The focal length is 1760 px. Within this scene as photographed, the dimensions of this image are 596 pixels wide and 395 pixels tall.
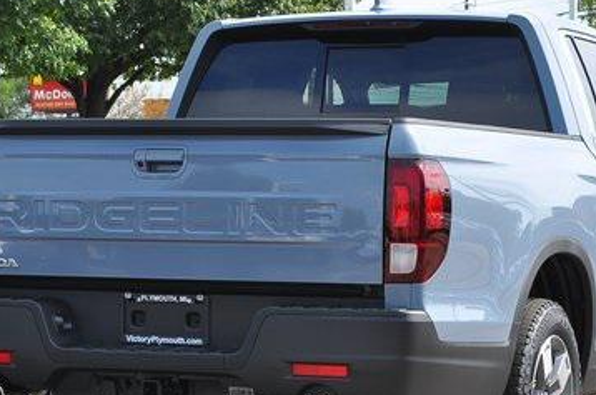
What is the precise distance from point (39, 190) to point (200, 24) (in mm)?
31163

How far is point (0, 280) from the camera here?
6.69m

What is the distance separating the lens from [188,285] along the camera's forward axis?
6326 mm

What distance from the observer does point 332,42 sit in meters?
8.04

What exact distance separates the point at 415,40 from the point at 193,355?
2.28 m

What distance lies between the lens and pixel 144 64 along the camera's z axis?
1583 inches

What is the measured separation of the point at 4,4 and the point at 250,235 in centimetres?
2035

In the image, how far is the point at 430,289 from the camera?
238 inches

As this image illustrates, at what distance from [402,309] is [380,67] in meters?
2.18

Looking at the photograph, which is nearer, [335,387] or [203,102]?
[335,387]

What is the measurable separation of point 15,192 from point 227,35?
1.96 meters

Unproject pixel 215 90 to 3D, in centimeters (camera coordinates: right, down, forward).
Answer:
(-38, -50, 824)

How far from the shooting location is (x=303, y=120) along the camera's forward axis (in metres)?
6.16

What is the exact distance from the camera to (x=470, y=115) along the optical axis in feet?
25.3

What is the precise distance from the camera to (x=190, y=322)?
6.32 m

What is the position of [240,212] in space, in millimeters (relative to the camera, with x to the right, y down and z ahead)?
(-204, 53, 6239)

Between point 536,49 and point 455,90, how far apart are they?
422 mm

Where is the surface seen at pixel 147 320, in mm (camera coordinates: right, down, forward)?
(-548, 448, 6389)

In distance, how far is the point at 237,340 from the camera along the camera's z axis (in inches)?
246

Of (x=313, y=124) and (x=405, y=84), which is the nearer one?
(x=313, y=124)

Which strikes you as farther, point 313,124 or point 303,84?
point 303,84
